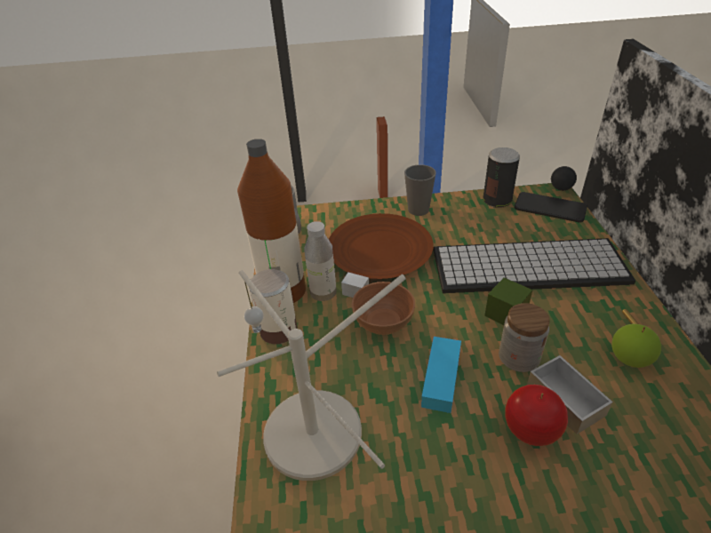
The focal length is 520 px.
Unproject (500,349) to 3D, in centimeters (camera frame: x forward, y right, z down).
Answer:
(83.8, 23.5, 13.4)

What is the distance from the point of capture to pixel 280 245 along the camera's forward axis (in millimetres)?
885

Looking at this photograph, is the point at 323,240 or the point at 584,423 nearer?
the point at 584,423

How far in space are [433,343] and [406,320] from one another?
5.8 cm

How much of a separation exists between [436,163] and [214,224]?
1.236 m

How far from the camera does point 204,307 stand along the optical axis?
2338 millimetres

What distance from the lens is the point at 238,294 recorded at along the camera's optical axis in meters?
2.395

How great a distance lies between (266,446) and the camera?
73.7 centimetres

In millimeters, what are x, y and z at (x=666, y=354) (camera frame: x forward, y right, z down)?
(845, 505, 144)

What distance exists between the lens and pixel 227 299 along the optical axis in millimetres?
2371

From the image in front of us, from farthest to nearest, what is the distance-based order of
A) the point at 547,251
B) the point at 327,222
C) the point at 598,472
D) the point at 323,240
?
the point at 327,222, the point at 547,251, the point at 323,240, the point at 598,472

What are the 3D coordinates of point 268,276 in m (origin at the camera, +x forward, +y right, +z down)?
(0.852, -0.142, 0.017)

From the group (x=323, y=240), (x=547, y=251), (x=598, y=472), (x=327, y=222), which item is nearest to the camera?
(x=598, y=472)

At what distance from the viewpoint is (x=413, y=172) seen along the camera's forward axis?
1.161m

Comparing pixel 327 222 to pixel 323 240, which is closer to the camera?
pixel 323 240

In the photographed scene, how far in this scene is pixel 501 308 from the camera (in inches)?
35.06

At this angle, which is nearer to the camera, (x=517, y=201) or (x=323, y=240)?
(x=323, y=240)

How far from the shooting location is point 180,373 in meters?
2.058

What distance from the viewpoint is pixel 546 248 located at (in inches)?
40.93

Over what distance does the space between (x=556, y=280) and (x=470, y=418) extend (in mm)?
350

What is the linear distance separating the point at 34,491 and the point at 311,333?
1.408m

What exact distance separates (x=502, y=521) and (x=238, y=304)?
184.0cm

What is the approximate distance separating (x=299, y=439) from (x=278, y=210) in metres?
0.356
